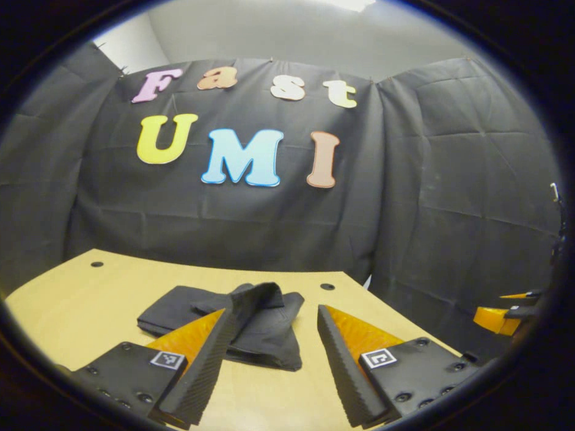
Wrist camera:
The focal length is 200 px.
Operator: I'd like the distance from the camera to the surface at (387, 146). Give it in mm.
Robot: 998 millimeters
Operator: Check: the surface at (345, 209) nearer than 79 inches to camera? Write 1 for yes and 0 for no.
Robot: 1
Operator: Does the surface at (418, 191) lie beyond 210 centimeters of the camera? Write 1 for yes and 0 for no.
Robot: 0
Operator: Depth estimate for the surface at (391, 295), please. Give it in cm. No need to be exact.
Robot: 98 centimeters
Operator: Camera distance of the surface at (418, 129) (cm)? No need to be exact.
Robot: 86 centimeters
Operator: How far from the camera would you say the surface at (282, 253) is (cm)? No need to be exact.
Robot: 96 centimeters
